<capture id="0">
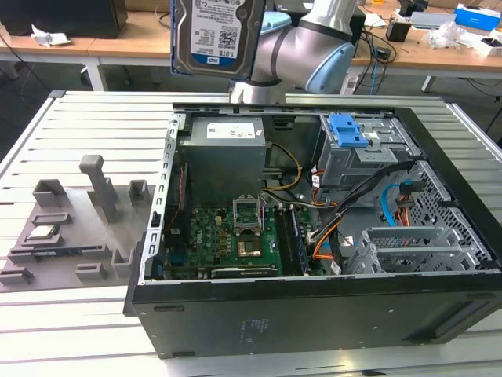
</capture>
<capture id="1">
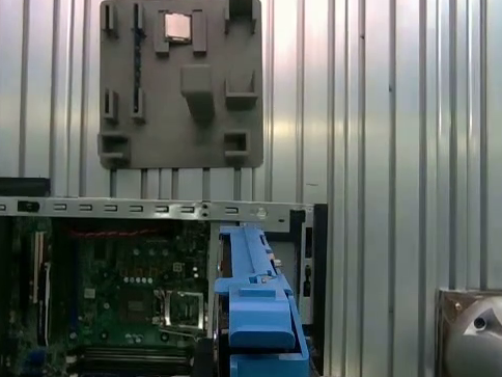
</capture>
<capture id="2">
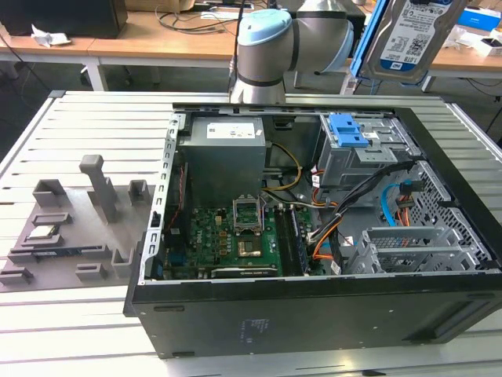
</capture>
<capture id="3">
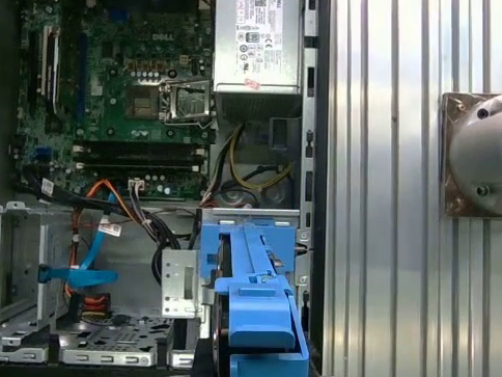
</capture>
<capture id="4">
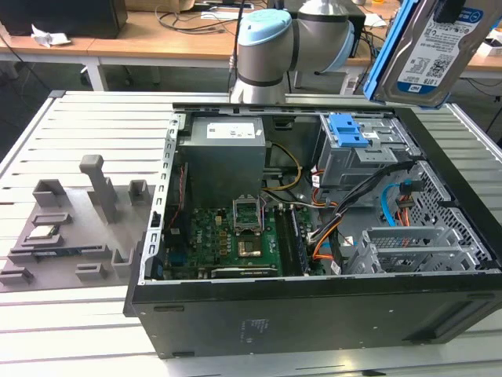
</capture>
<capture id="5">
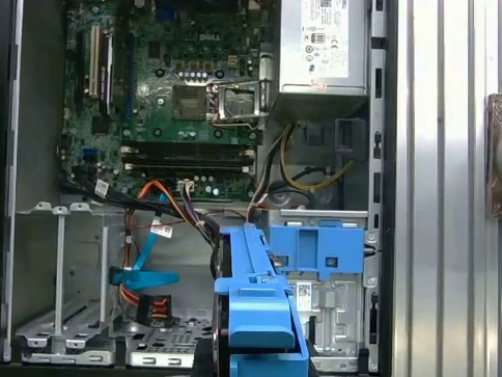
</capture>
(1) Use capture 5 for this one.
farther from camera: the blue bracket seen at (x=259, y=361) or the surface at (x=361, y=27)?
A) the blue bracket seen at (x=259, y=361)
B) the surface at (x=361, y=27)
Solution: B
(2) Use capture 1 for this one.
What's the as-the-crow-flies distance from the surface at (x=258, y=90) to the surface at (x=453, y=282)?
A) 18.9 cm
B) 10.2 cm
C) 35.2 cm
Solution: C
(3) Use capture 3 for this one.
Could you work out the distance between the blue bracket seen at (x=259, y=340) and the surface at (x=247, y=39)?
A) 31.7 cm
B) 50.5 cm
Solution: A
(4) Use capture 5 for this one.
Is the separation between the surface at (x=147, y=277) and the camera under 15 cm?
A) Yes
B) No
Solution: B
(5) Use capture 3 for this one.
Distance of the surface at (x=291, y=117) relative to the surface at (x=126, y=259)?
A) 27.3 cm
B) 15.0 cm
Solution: A
